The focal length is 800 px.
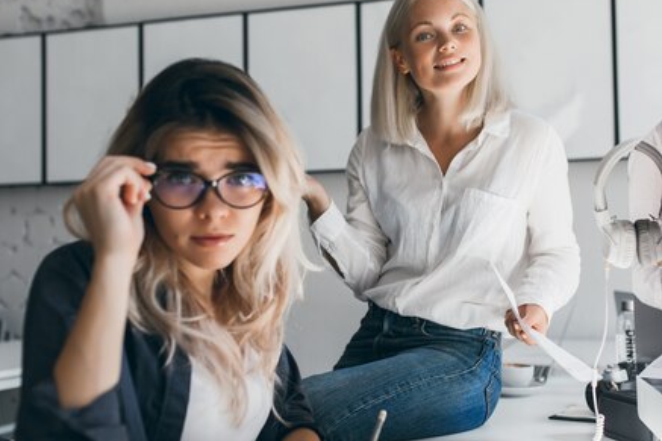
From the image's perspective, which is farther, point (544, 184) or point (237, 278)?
point (544, 184)

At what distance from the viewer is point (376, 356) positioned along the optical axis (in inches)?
61.3

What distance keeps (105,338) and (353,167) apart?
1120mm

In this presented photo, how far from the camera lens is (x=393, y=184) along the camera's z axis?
173 cm

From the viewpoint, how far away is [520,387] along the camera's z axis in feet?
5.25

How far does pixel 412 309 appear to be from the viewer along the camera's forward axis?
1.55 meters

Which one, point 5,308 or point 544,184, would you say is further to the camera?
point 5,308

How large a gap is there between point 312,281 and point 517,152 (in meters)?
1.66

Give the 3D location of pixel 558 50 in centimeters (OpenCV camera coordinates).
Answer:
(82, -61, 287)

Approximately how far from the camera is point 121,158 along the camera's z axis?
0.84m

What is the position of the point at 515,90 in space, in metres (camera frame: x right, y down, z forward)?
(0.68, -0.48, 2.92)

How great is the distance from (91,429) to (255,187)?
0.34 m

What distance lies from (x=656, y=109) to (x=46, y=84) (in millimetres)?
2502

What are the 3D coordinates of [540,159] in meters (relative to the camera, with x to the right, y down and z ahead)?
(0.43, -0.13, 1.64)

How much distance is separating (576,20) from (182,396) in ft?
7.76

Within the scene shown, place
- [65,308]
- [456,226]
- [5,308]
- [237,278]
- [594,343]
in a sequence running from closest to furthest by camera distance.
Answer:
[65,308]
[237,278]
[456,226]
[594,343]
[5,308]

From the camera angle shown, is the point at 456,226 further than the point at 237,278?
Yes

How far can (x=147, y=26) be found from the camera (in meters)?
3.40

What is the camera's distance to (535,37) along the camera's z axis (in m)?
2.89

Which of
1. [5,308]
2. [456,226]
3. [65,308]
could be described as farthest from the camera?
[5,308]

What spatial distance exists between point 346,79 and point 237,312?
2.18 m

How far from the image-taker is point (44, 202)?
361cm

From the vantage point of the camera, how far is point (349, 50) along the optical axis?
312cm
